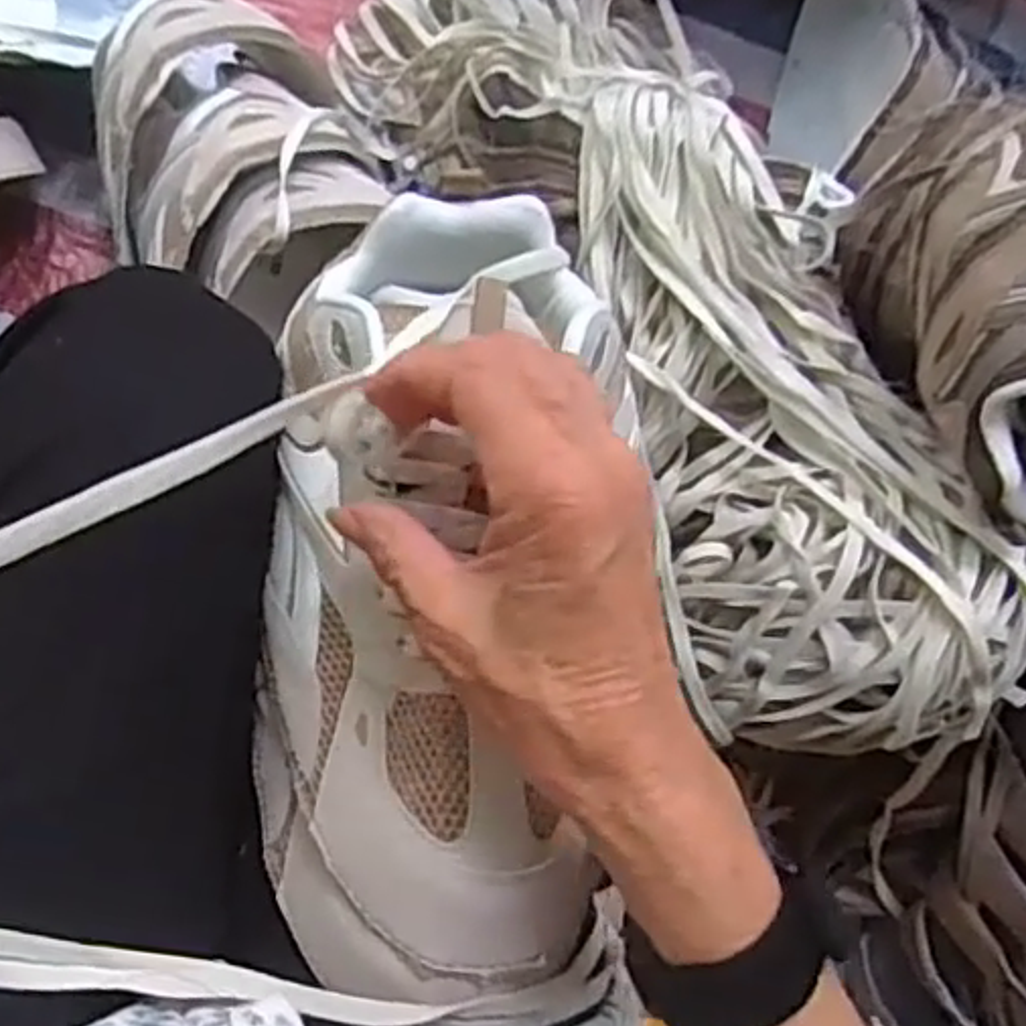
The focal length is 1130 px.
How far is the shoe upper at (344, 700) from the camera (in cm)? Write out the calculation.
Edge pixels: (465, 201), (424, 999)
Actual size ≈ 28.9 cm
Apparent size = √((465 - 424)² + (999 - 201)²) = 799 px
Distance = focal length × actual size / apparent size = 1130 × 28.9 / 799 = 40.9 cm
